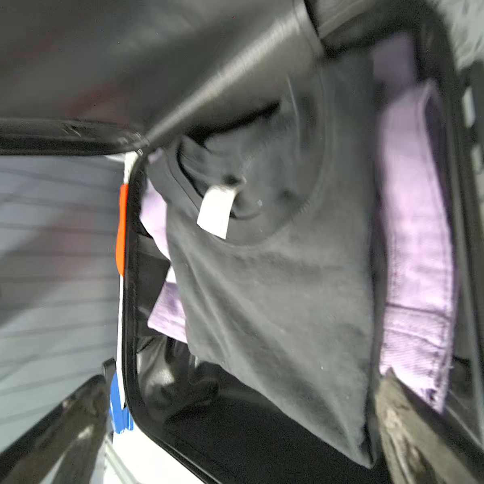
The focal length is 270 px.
Looking across the image horizontally, which side of the black shirt at column 269, row 294 are the gripper fingers on?
left
The spot occupied by the purple garment at column 416, row 235 is where the black shirt at column 269, row 294 needs to end up; what move in the camera's left/right, up/down and forward/back directions gets it there? Round it.
right by 7 centimetres, up by 4 centimetres, back by 6 centimetres
